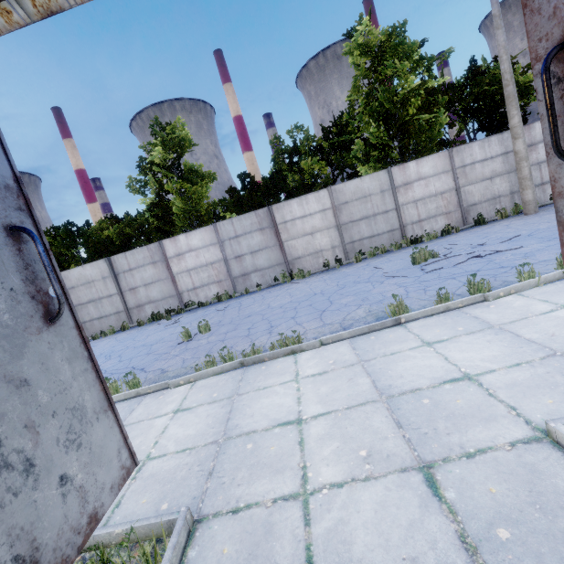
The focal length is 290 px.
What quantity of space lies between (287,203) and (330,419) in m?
11.9

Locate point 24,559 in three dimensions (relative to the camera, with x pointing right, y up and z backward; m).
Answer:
(-0.83, -0.89, -0.92)

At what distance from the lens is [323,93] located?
7841cm

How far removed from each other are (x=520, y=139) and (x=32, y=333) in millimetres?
16244

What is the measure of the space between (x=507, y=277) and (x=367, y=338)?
3427mm

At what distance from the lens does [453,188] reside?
13936mm

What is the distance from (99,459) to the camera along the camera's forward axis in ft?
4.30

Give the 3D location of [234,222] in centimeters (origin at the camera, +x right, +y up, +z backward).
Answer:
(-236, 293, -1434)

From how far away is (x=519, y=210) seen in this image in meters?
13.5

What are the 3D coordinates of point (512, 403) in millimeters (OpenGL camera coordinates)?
(2175, -1148, -2801)

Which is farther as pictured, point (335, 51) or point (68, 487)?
point (335, 51)

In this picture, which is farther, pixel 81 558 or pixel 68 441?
pixel 81 558

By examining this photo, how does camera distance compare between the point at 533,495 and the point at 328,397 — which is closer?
the point at 533,495

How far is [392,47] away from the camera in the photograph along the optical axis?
1424 cm

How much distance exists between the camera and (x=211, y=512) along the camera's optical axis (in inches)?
101

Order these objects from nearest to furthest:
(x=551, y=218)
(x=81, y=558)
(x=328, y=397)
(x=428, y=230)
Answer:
(x=81, y=558) < (x=328, y=397) < (x=551, y=218) < (x=428, y=230)

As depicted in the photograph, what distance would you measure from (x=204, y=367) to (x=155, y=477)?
263 centimetres

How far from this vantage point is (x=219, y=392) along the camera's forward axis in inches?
189

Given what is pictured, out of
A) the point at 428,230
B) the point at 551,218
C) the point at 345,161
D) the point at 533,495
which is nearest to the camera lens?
the point at 533,495

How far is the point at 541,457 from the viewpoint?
2.21 metres

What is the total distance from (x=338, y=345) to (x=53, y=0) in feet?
16.7

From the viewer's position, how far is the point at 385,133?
14.9m

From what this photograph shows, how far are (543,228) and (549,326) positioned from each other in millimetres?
7476
